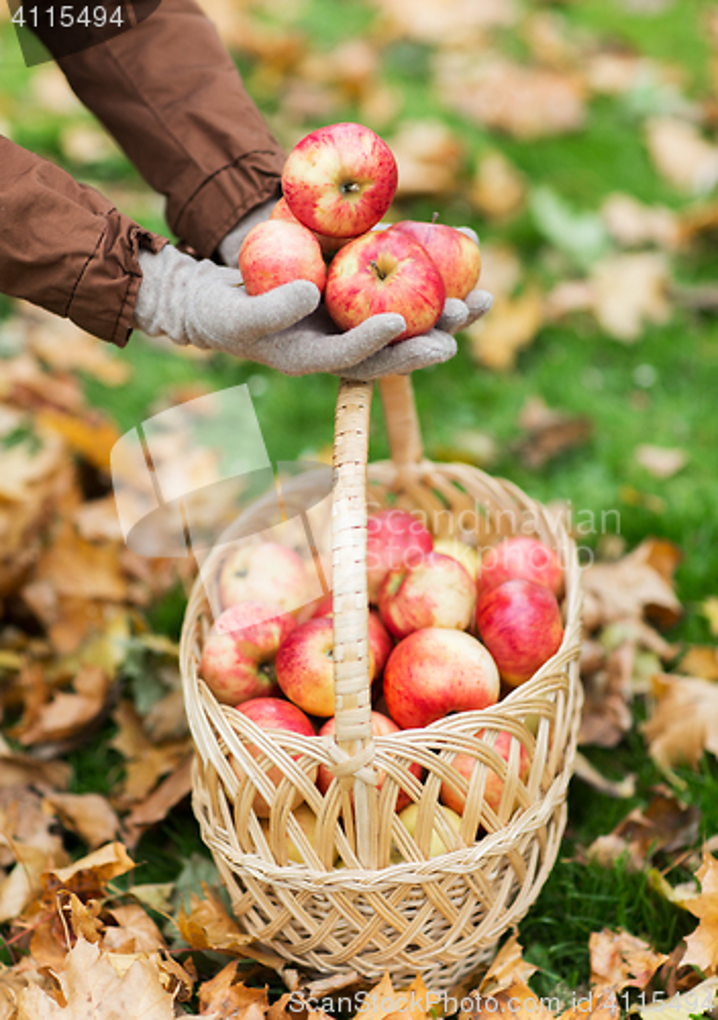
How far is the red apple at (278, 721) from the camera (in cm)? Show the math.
Opposite edges: (267, 697), (267, 818)
Actual size ≈ 7.6 cm
Apparent size = 818 − 697 = 121 px
Focal length ≈ 2880 px
Depth = focal length × actual size ÷ apparent size = 2880 × 7.6 ÷ 121 = 180.9 cm
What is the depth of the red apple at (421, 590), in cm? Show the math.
Opposite edges: (378, 597), (476, 596)
Actual size ≈ 6.3 cm
Apparent size = √((476 − 378)² + (597 − 596)²) = 98 px
Depth = focal length × actual size ÷ apparent size = 2880 × 6.3 ÷ 98 = 185.1 cm
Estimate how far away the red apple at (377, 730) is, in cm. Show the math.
Opposite edges: (318, 769), (422, 769)
Actual size ≈ 6.5 cm
Apparent size = 422 − 318 = 104 px
Depth = focal length × actual size ÷ apparent size = 2880 × 6.5 ÷ 104 = 180.0 cm
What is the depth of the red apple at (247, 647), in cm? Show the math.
Opposite edges: (260, 603), (226, 705)
Actual size ≈ 6.8 cm
Apparent size = √((260 − 226)² + (705 − 603)²) = 108 px
Depth = focal length × actual size ÷ apparent size = 2880 × 6.8 ÷ 108 = 181.3 cm
